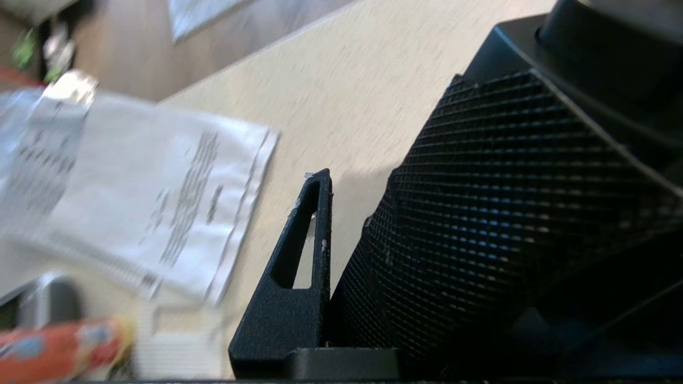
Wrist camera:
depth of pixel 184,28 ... 1.83 metres
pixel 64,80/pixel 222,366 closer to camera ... Pixel 222,366
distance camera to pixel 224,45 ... 1.70 metres
